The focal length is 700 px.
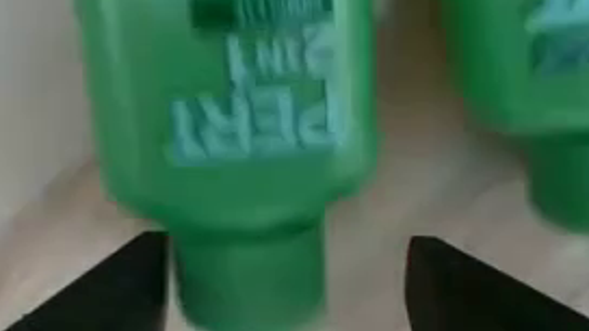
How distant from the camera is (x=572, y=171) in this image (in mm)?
102

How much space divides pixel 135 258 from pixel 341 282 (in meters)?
0.04

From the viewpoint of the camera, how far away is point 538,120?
96 millimetres

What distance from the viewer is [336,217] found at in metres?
0.12

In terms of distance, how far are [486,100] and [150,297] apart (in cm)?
5.2

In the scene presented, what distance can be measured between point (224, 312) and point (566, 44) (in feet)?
0.18

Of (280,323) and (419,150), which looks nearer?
(280,323)

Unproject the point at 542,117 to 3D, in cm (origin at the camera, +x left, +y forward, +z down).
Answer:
(-3.2, 9.5, -0.6)

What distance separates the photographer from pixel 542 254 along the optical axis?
0.13 metres

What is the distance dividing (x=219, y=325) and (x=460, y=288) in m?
0.03

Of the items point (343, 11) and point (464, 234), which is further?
point (464, 234)

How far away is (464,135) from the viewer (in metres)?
0.12

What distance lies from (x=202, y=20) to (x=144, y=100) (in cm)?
1.2

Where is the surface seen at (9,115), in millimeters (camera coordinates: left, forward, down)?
(45, 106, -8)

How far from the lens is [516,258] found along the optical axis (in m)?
0.13

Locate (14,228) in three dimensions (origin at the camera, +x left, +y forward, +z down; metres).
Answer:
(0.046, 0.111, 0.010)

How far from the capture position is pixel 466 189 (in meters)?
0.12

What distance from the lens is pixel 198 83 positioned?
0.269 ft

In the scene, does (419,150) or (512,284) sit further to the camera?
(419,150)

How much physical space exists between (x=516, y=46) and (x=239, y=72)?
3.6 centimetres

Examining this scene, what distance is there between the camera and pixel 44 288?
115mm
